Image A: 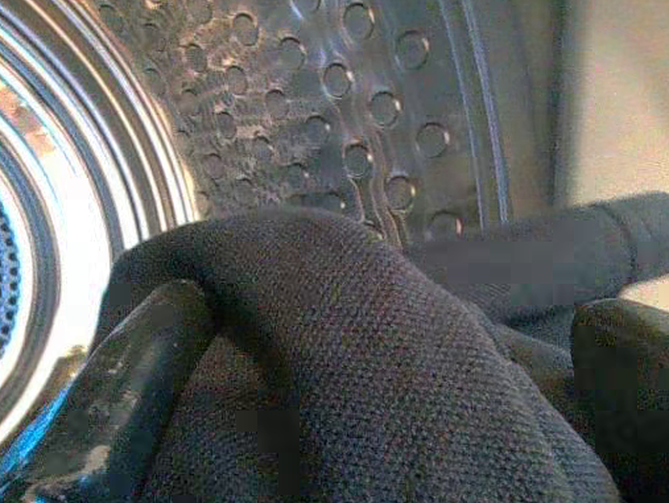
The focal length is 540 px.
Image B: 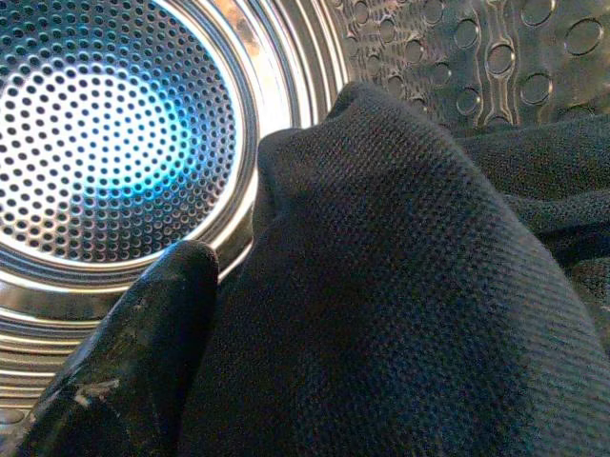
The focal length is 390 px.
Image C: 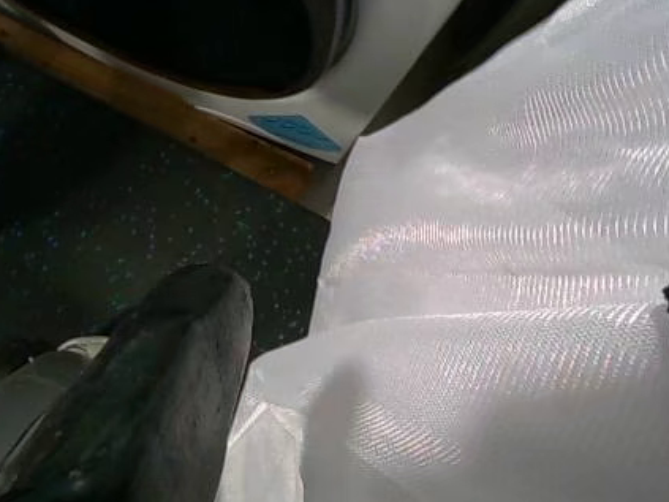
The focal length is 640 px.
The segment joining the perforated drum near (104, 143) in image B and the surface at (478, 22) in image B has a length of 39.3 cm.
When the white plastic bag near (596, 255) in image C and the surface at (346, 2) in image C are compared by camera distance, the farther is the surface at (346, 2) in image C.
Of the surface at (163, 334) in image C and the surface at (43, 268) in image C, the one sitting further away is the surface at (43, 268) in image C.
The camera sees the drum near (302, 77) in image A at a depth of 36.8 cm.
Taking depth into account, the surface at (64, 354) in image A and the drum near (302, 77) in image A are 33.2 cm apart.
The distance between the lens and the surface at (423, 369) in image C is 15.9 cm.
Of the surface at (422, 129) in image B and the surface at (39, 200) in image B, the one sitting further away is the surface at (39, 200) in image B.
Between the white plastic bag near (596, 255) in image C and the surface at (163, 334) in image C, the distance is 9.6 cm.
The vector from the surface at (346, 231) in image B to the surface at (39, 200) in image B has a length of 46.3 cm.
